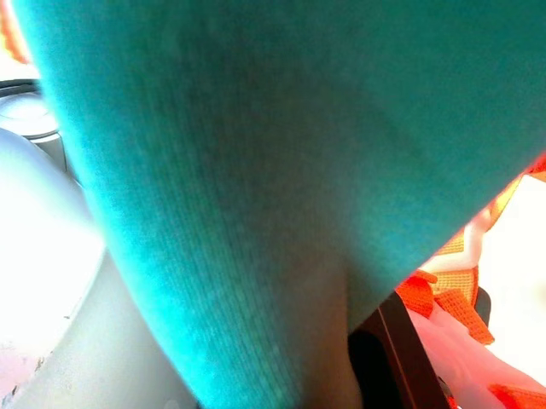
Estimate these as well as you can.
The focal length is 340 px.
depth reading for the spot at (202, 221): 0.05 metres
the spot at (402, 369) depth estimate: 0.06 metres
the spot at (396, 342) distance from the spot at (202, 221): 0.04 metres
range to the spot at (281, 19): 0.05 metres
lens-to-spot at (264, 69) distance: 0.05 metres
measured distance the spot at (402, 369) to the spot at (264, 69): 0.06 metres
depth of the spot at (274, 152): 0.06 metres
